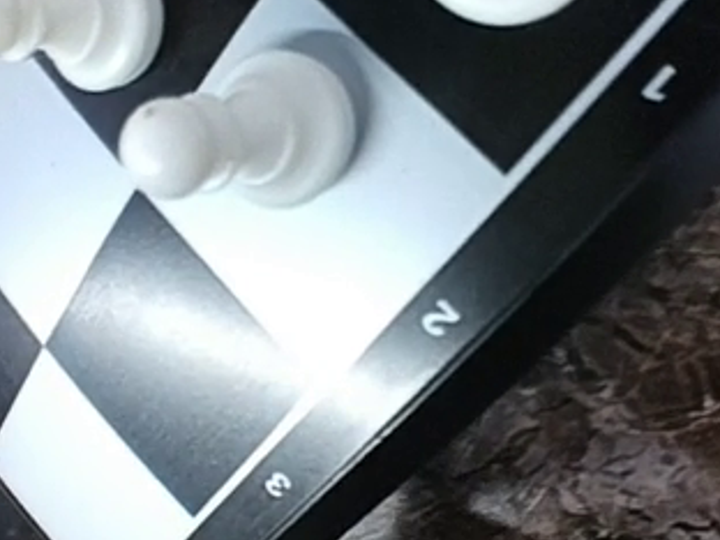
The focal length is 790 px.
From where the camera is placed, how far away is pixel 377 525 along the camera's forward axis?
0.110m

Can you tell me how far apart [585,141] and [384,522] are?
0.066m

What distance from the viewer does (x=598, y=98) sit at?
0.065 metres

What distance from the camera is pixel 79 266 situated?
94 mm

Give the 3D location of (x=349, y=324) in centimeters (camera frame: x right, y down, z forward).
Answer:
(-0.1, 0.5, 8.0)

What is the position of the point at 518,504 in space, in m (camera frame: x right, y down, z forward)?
(0.020, 0.031, 0.099)

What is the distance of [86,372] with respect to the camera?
98 millimetres

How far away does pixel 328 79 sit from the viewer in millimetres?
73

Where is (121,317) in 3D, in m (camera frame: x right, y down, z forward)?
(-0.029, 0.006, 0.093)

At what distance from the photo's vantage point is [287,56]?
7.4 centimetres

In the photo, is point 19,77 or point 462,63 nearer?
point 462,63

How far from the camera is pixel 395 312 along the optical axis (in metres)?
0.078

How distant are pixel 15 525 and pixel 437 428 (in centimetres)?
7.5

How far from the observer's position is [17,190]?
9.6cm

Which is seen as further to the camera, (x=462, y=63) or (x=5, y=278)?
(x=5, y=278)

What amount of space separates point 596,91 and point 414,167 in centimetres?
1.8

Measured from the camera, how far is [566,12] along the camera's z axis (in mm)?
65

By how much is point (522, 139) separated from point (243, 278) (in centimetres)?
3.3

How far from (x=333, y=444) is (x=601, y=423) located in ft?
0.107

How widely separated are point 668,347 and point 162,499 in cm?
6.5

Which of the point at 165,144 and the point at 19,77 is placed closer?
the point at 165,144
